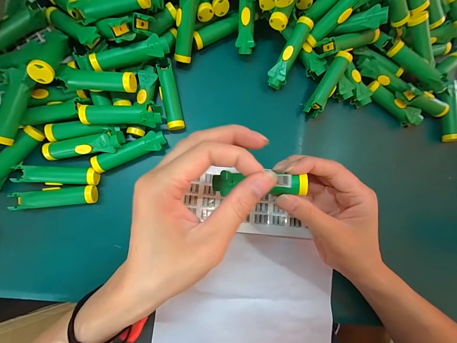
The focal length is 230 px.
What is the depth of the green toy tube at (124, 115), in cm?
24.6
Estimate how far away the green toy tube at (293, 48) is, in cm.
27.6
